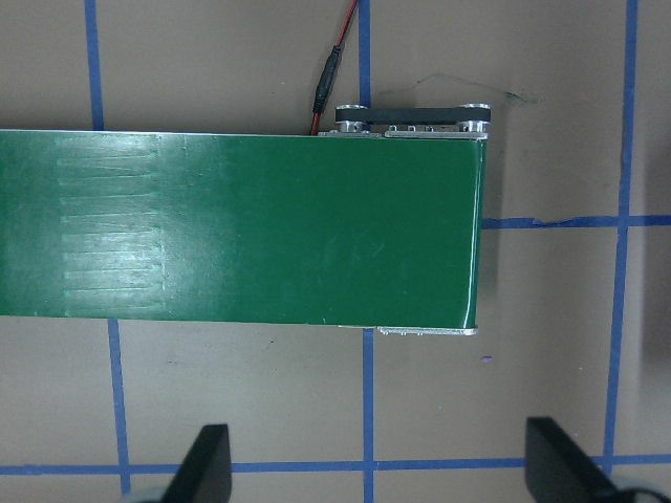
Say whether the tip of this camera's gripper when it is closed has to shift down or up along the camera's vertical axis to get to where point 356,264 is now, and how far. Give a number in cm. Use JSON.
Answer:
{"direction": "up", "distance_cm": 4.7}

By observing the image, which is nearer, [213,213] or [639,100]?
[213,213]

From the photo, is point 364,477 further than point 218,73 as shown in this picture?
Yes

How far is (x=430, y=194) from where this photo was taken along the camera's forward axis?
38.5 centimetres

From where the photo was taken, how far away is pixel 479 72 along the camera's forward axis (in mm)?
437

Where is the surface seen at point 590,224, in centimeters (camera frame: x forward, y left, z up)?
(45.5, -23.4, 2.2)

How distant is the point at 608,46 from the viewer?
434mm

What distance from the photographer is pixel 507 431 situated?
0.483m

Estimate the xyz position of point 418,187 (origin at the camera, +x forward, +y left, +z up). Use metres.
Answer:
(0.384, -0.061, 0.049)

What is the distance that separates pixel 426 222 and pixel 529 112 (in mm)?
156

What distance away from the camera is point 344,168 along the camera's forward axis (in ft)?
1.252

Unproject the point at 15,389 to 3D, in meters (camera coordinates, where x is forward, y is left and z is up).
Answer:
(0.475, 0.322, -0.139)

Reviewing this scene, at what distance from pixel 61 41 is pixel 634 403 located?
2.107 ft

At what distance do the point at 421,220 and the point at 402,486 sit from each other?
0.930 ft

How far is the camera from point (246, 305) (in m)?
0.399

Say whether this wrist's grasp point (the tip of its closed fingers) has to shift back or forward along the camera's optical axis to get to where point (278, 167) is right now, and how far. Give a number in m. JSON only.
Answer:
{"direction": "forward", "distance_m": 0.223}

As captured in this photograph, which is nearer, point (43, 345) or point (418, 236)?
point (418, 236)

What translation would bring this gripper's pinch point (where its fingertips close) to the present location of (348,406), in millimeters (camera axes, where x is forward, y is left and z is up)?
(319, 4, -96)

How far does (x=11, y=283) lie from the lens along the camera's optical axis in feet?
1.298

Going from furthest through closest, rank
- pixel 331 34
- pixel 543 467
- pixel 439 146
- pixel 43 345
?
1. pixel 43 345
2. pixel 331 34
3. pixel 439 146
4. pixel 543 467

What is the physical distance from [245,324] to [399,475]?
218 mm

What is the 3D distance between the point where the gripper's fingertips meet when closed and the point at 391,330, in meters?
0.248

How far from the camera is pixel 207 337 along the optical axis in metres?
0.469

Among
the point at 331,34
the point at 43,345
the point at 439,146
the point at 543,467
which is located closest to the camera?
the point at 543,467

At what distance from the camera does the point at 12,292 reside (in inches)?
15.61

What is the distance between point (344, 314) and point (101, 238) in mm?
207

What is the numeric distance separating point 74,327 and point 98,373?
5.0cm
